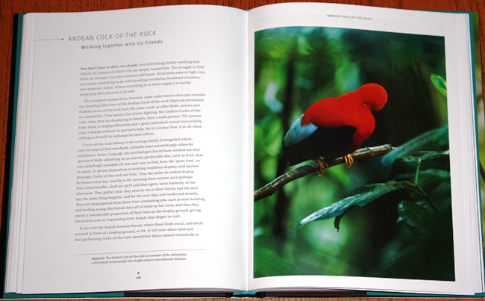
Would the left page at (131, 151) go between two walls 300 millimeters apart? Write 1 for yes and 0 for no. 1
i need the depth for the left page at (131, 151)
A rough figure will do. approx. 793 millimeters
